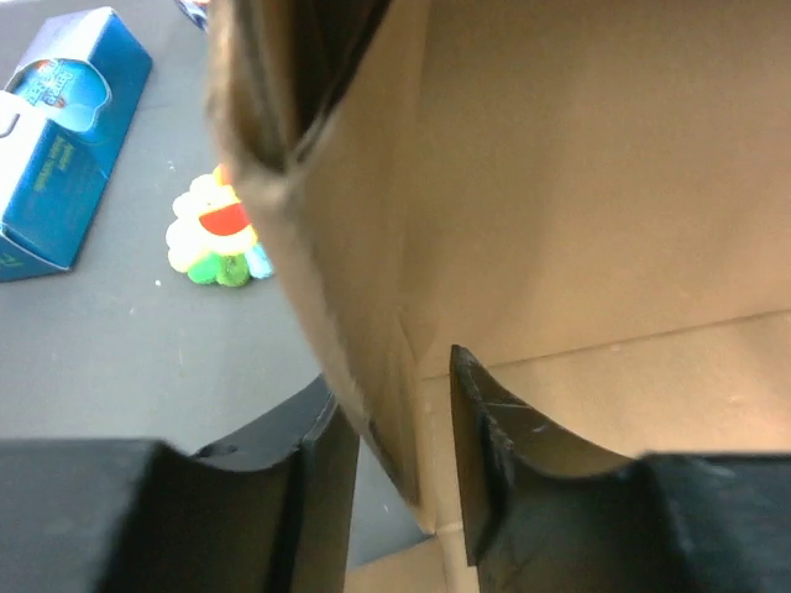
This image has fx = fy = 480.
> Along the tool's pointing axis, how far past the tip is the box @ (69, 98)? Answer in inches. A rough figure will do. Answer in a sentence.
The fingertips would draw even with the box @ (69, 98) after a forward move of 7 in.
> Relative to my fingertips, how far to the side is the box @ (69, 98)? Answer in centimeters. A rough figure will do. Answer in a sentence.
The left/right gap between the gripper fingers and the box @ (69, 98) measures 20 cm left.
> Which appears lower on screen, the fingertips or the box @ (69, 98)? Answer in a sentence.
In the picture, the fingertips appear lower than the box @ (69, 98).
